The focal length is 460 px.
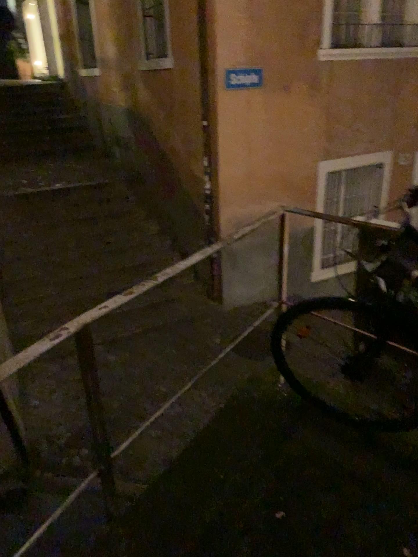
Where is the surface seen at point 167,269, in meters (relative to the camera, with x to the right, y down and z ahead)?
(-0.12, -0.01, 1.35)

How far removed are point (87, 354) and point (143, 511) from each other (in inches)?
33.0

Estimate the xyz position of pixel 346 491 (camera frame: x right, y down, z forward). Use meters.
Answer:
(0.50, 0.80, 1.68)

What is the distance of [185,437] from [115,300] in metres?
2.94

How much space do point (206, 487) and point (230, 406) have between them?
0.45 metres

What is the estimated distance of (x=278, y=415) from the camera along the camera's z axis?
2.09m

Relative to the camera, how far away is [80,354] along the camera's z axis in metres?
1.14

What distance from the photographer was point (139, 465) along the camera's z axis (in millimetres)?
3531

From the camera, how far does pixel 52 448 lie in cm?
384

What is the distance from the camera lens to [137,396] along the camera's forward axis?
449 centimetres

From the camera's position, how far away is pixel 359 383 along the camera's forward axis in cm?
196

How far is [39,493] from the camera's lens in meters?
3.12

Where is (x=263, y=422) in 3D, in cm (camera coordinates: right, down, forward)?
(25, 67, 205)

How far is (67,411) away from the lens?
171 inches

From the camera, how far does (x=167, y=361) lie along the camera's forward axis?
196 inches
